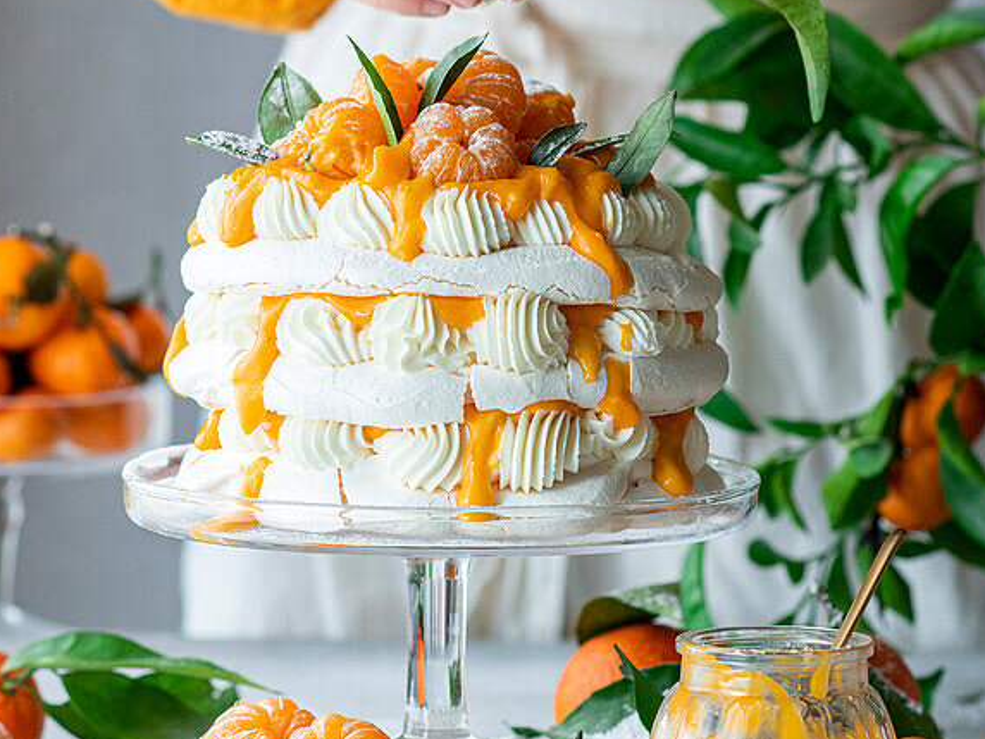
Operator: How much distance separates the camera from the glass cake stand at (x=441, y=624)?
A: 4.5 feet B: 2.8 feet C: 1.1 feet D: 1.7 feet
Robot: A
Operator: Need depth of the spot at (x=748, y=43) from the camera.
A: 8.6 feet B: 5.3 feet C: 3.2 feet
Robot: B
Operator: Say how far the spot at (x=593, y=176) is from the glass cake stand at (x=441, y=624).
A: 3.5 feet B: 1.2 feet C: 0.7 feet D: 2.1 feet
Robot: C
